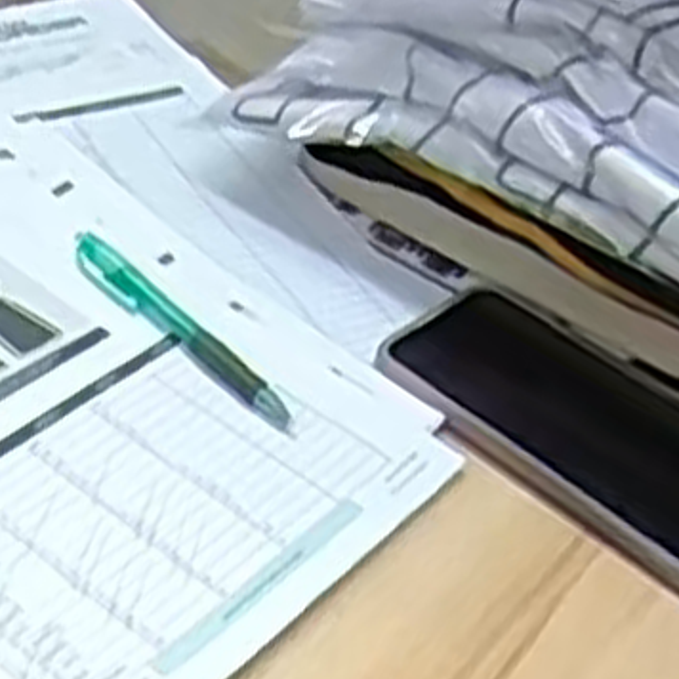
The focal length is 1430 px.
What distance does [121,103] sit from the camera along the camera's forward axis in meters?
0.726

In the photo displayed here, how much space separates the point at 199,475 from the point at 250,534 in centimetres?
3.3

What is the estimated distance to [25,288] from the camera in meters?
0.604

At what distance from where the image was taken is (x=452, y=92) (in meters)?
0.607

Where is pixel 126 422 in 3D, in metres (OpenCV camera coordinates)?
(-0.082, 0.032, 0.552)

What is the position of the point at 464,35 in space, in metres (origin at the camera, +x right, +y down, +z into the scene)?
(0.053, -0.129, 0.604)

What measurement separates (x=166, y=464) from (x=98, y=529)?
0.042 metres

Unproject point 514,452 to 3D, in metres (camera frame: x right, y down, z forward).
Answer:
(0.067, 0.044, 0.570)

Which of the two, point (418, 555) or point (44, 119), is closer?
point (418, 555)

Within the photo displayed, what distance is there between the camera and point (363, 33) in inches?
24.85

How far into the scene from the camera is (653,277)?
0.573 m

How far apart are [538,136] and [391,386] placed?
4.60 inches

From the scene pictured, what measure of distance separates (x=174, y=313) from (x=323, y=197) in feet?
0.428

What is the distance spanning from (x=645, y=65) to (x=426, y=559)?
0.207m

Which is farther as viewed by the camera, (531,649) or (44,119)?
(44,119)

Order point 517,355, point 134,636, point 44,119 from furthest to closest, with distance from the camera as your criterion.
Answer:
1. point 44,119
2. point 517,355
3. point 134,636

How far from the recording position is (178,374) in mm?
579

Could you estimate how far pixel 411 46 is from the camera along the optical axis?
2.035 ft

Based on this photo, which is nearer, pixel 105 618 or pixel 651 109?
pixel 105 618

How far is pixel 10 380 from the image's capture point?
22.07 inches

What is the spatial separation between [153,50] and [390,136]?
0.731ft

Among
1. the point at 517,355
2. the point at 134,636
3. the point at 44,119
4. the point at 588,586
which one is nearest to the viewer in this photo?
the point at 134,636

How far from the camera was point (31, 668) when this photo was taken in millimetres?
455
